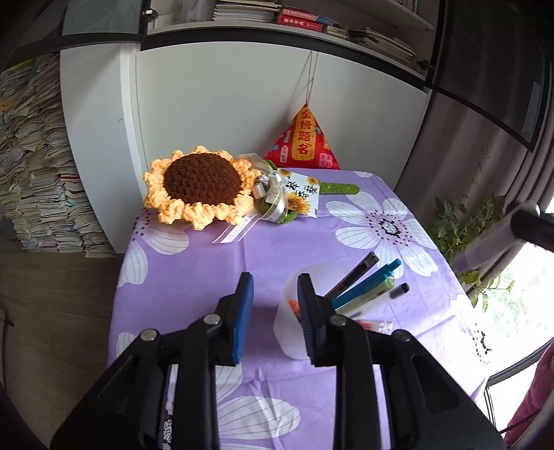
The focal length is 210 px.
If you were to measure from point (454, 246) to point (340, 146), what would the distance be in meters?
0.55

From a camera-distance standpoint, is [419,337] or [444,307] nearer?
[419,337]

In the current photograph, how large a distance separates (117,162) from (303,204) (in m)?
0.57

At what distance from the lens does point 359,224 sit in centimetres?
38.8

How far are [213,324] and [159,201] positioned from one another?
0.28 meters

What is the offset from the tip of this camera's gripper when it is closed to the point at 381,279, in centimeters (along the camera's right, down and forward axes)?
(8.1, 0.7, 1.8)

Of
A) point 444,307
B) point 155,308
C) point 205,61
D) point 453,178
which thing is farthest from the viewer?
point 453,178

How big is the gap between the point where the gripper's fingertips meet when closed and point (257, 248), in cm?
18.6

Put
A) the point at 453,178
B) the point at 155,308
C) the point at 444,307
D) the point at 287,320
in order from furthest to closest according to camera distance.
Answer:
the point at 453,178
the point at 444,307
the point at 155,308
the point at 287,320

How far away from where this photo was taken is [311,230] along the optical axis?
357mm

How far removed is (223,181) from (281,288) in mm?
183

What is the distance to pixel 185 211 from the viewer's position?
0.28m

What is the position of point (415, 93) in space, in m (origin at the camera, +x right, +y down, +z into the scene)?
(0.543, -0.524, 0.589)

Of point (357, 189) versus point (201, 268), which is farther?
point (357, 189)

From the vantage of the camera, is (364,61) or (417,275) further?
(364,61)

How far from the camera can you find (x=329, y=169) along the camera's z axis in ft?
1.72

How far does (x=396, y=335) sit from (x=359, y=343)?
0.02m

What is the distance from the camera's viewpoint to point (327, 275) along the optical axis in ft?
0.62

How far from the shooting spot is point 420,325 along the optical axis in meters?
0.24

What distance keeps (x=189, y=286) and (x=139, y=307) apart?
0.08m

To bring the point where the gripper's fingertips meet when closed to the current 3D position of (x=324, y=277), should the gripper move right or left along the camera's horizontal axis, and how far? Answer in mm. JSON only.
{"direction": "right", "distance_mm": 43}

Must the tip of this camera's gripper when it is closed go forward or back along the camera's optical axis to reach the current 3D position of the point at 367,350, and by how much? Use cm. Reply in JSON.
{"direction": "back", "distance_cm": 7.1}

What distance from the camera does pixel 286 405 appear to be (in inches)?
6.39

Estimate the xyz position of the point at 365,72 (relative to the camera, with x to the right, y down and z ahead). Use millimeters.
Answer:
(285, -504, 522)

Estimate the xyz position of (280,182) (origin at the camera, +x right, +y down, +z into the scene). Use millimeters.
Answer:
(4, -69, 336)

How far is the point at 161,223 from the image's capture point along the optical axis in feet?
1.05

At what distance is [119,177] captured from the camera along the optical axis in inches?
20.54
